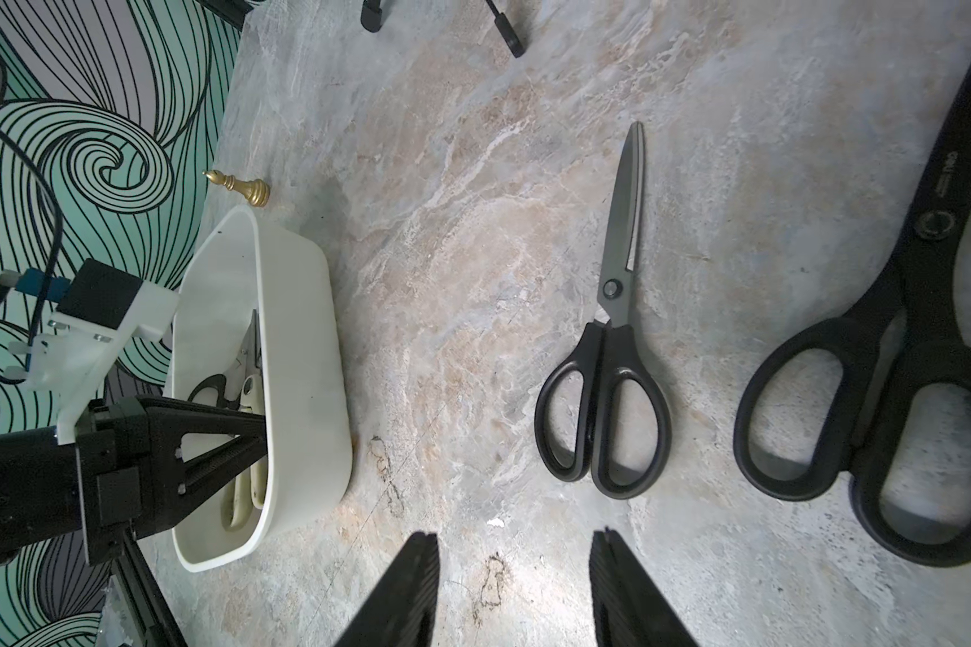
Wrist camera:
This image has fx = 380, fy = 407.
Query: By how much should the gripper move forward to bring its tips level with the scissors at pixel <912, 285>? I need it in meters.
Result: About 0.059 meters.
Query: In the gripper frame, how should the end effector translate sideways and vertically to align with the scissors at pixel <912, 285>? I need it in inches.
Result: 5.3 inches right and 1.8 inches up.
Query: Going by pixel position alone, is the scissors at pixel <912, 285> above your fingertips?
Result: Yes.
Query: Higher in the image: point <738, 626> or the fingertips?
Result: The fingertips.
